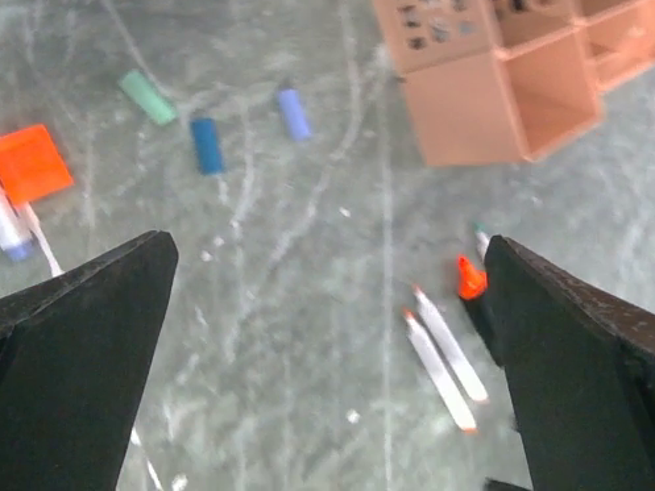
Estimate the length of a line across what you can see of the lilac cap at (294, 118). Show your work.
Physical span ≈ 3.2 cm
Edges: (284, 87), (301, 139)
Apparent span = √((301 - 284)² + (139 - 87)²) = 55 px
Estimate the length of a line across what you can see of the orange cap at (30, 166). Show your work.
Physical span ≈ 3.2 cm
Edges: (15, 131), (43, 197)
Apparent span = √((43 - 15)² + (197 - 131)²) = 72 px
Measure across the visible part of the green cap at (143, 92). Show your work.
Physical span ≈ 3.3 cm
Edges: (124, 74), (171, 120)
Apparent span = √((171 - 124)² + (120 - 74)²) = 66 px
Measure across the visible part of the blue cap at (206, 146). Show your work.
Physical span ≈ 3.1 cm
Edges: (201, 117), (212, 173)
Apparent span = √((212 - 201)² + (173 - 117)²) = 57 px
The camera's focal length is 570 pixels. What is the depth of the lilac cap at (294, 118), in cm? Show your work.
Depth = focal length · physical span / apparent span = 570 · 3.2 / 55 = 33.2 cm
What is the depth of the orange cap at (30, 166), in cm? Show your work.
Depth = focal length · physical span / apparent span = 570 · 3.2 / 72 = 25.3 cm
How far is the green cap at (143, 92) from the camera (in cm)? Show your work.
Depth = focal length · physical span / apparent span = 570 · 3.3 / 66 = 28.5 cm
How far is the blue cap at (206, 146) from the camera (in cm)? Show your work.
Depth = focal length · physical span / apparent span = 570 · 3.1 / 57 = 31.0 cm
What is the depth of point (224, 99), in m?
0.320
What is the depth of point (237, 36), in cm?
32.5
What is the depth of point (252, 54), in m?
0.329
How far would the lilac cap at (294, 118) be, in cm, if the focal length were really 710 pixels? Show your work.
Depth = focal length · physical span / apparent span = 710 · 3.2 / 55 = 41.3 cm
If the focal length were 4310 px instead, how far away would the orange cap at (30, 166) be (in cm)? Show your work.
Depth = focal length · physical span / apparent span = 4310 · 3.2 / 72 = 191.6 cm
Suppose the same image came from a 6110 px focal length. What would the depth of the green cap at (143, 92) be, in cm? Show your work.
Depth = focal length · physical span / apparent span = 6110 · 3.3 / 66 = 305.5 cm
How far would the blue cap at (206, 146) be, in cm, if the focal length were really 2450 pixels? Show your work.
Depth = focal length · physical span / apparent span = 2450 · 3.1 / 57 = 133.2 cm
